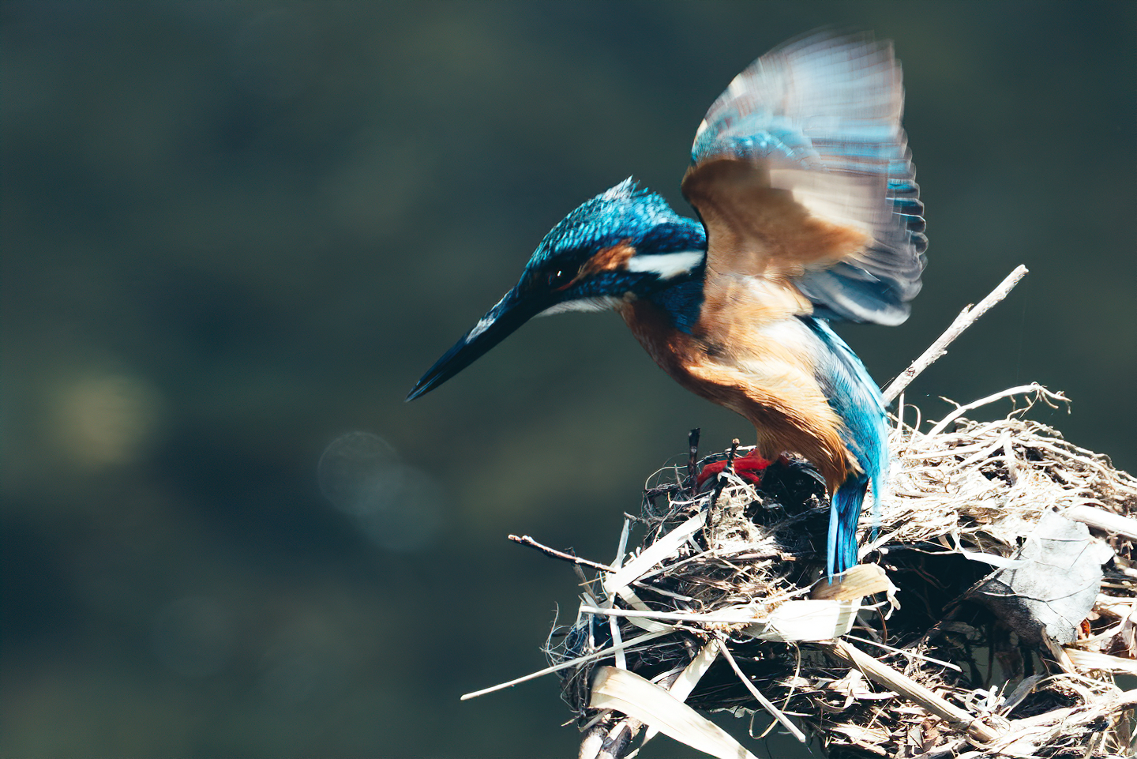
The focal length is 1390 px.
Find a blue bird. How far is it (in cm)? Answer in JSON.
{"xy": [757, 264], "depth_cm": 33.4}
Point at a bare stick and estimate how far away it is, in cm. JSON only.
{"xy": [568, 663], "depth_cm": 31.8}
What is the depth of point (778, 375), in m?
0.338
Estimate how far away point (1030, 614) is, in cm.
32.8
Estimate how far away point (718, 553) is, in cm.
32.9
